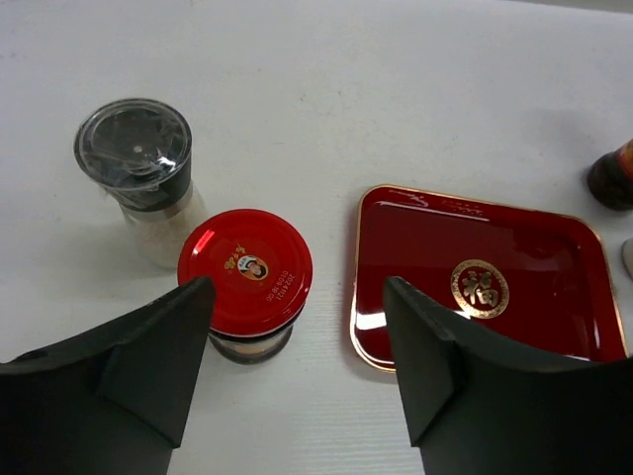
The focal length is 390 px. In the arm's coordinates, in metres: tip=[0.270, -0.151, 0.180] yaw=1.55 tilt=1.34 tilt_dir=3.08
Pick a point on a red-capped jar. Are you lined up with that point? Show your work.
Red-capped jar: pixel (255, 257)
Where the gripper would land, going straight down: (287, 311)
Gap right in the image ≈ -0.016 m
Gap up in the image ≈ 0.027 m
Image right, in the arm's axes = (cos(yaw), sin(yaw)) = (cos(1.55), sin(1.55)) = (0.021, 1.000)
Image up, in the arm's axes = (-sin(yaw), cos(yaw)) = (-1.000, 0.021)
Move = gap right × image right + gap up × image up = -0.016 × (0.021, 1.000) + 0.027 × (-1.000, 0.021) = (-0.027, -0.015) m
New position = tip + move = (0.270, -0.151) + (-0.027, -0.015) = (0.243, -0.166) m
Distance to move = √((-0.027)² + (-0.015)²) = 0.031 m
Lined up (within 0.02 m)? 0.031 ≥ 0.02, so no
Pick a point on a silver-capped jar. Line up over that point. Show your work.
Silver-capped jar: pixel (133, 145)
Where the gripper would land, going straight down: (287, 311)
Gap right in the image ≈ -0.086 m
Gap up in the image ≈ 0.089 m
Image right, in the arm's axes = (cos(yaw), sin(yaw)) = (cos(1.55), sin(1.55)) = (0.021, 1.000)
Image up, in the arm's axes = (-sin(yaw), cos(yaw)) = (-1.000, 0.021)
Move = gap right × image right + gap up × image up = -0.086 × (0.021, 1.000) + 0.089 × (-1.000, 0.021) = (-0.091, -0.084) m
New position = tip + move = (0.270, -0.151) + (-0.091, -0.084) = (0.179, -0.235) m
Distance to move = √((-0.091)² + (-0.084)²) = 0.124 m
Lined up before moving (within 0.02 m)? 0.124 ≥ 0.02, so no
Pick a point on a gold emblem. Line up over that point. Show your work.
Gold emblem: pixel (480, 289)
Where the gripper would land, going straight down: (287, 311)
Gap right in the image ≈ 0.188 m
Gap up in the image ≈ 0.065 m
Image right, in the arm's axes = (cos(yaw), sin(yaw)) = (cos(1.55), sin(1.55)) = (0.021, 1.000)
Image up, in the arm's axes = (-sin(yaw), cos(yaw)) = (-1.000, 0.021)
Move = gap right × image right + gap up × image up = 0.188 × (0.021, 1.000) + 0.065 × (-1.000, 0.021) = (-0.061, 0.189) m
New position = tip + move = (0.270, -0.151) + (-0.061, 0.189) = (0.209, 0.038) m
Distance to move = √((-0.061)² + 0.189²) = 0.199 m
Lined up before moving (within 0.02 m)? 0.199 ≥ 0.02, so no
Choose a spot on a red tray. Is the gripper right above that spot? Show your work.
Red tray: pixel (524, 272)
Where the gripper would land, going straight down: (287, 311)
Gap right in the image ≈ 0.235 m
Gap up in the image ≈ 0.084 m
Image right, in the arm's axes = (cos(yaw), sin(yaw)) = (cos(1.55), sin(1.55)) = (0.021, 1.000)
Image up, in the arm's axes = (-sin(yaw), cos(yaw)) = (-1.000, 0.021)
Move = gap right × image right + gap up × image up = 0.235 × (0.021, 1.000) + 0.084 × (-1.000, 0.021) = (-0.079, 0.237) m
New position = tip + move = (0.270, -0.151) + (-0.079, 0.237) = (0.191, 0.086) m
Distance to move = √((-0.079)² + 0.237²) = 0.250 m
Lined up (within 0.02 m)? 0.250 ≥ 0.02, so no
